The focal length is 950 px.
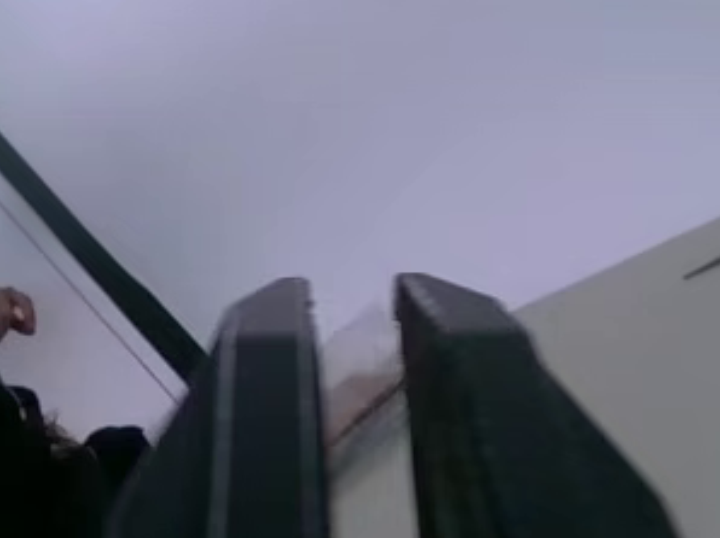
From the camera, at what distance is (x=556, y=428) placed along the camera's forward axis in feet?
0.234

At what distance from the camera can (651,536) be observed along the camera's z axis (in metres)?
0.067

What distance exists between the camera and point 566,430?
0.072m

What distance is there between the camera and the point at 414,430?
0.085 meters
